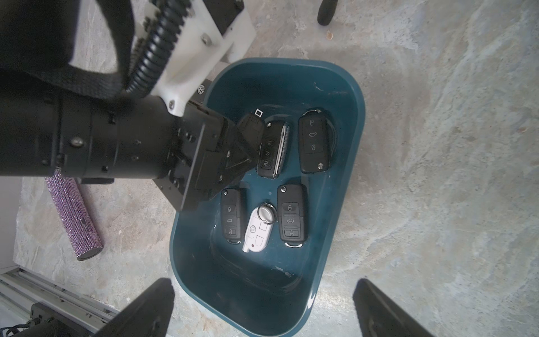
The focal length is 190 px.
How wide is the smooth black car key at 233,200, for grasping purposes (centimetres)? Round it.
3
